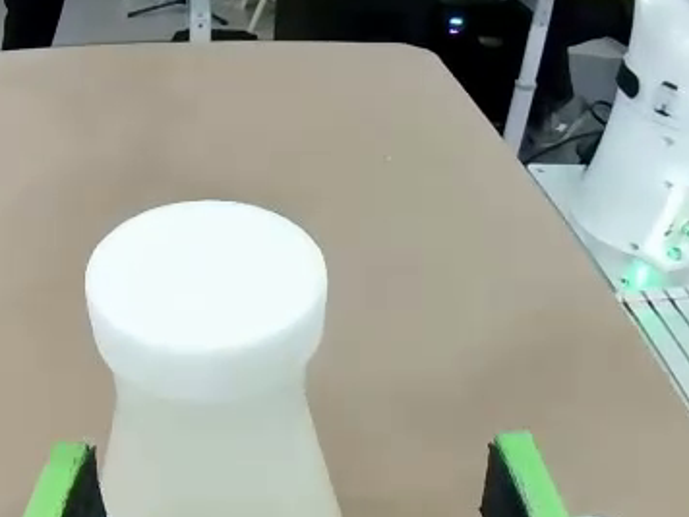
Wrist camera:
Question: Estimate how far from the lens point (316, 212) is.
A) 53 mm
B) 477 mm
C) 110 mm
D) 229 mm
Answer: B

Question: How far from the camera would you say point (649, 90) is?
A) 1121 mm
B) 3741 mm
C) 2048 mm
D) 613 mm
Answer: D

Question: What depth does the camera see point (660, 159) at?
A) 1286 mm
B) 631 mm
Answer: B

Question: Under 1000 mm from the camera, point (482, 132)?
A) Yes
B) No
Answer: A

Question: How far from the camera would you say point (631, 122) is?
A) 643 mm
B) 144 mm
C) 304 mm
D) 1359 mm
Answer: A

